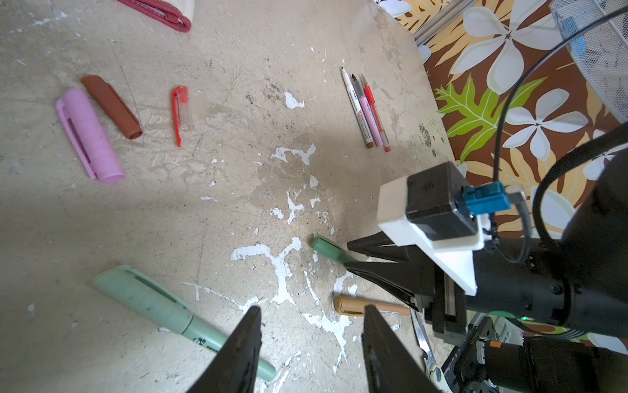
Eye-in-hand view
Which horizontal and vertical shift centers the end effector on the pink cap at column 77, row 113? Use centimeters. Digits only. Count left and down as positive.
(14.7, -6.8)
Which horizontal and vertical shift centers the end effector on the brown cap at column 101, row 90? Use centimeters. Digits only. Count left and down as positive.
(14.2, -7.9)
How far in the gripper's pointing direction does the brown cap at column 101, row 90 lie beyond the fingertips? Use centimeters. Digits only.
9.9
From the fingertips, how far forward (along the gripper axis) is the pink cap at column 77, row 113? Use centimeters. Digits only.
8.2
